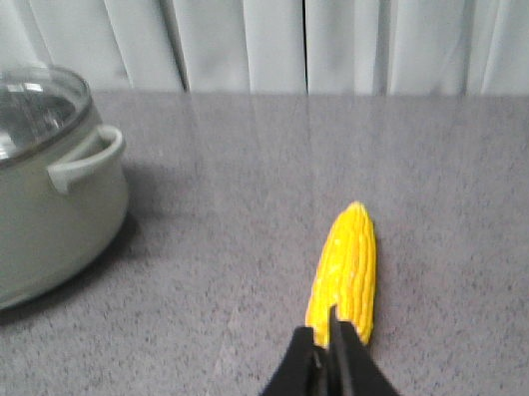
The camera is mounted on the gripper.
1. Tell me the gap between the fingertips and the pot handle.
about 0.333 m
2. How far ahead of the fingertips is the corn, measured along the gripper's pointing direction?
about 0.254 m
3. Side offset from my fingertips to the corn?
0.019 m right
